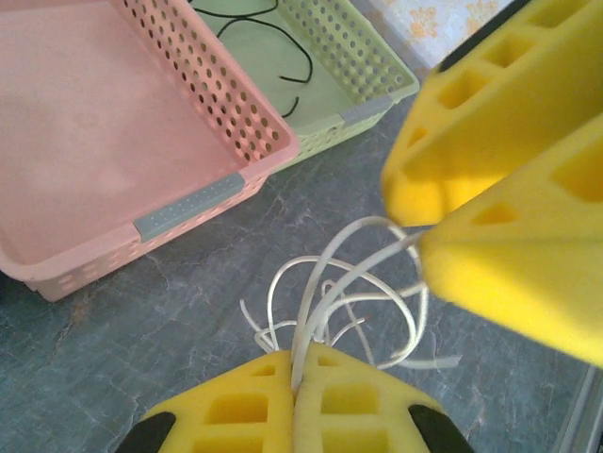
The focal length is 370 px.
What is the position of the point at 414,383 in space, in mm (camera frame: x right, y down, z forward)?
(106, 142, 335)

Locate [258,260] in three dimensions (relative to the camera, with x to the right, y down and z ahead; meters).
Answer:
(-0.034, 0.030, 0.331)

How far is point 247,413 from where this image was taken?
71 millimetres

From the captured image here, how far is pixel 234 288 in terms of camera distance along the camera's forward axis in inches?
12.23

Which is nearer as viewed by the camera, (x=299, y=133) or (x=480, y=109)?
(x=480, y=109)

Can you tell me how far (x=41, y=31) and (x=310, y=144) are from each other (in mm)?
271

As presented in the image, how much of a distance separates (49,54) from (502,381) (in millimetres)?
540

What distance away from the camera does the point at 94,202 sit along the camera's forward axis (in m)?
0.29

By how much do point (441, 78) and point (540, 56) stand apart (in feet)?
0.08

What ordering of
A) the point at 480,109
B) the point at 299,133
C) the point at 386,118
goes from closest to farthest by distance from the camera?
1. the point at 480,109
2. the point at 299,133
3. the point at 386,118

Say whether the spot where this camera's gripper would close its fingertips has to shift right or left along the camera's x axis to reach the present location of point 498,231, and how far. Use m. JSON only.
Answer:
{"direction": "right", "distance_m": 0.030}

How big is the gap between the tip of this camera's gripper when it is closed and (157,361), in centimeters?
20.7

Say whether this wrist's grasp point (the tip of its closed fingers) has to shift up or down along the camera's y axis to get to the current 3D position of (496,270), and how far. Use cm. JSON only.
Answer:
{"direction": "up", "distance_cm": 2.8}

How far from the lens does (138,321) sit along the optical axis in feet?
0.89

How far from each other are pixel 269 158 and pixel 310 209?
0.374 feet

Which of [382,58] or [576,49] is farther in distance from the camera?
[382,58]

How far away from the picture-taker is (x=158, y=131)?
34.4cm

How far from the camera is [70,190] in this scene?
0.946ft

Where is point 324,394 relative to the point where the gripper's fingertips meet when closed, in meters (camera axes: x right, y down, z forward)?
(0.004, -0.004, -0.025)

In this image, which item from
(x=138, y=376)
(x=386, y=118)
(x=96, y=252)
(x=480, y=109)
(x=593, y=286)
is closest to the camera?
(x=593, y=286)

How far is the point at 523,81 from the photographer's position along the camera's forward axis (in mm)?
71

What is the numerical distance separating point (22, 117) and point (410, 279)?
0.38 meters

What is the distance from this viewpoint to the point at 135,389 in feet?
0.82

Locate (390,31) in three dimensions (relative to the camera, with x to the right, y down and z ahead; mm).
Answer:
(165, -344, 647)

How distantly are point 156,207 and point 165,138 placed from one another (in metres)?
0.07

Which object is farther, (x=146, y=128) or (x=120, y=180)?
(x=146, y=128)

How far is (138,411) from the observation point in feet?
0.81
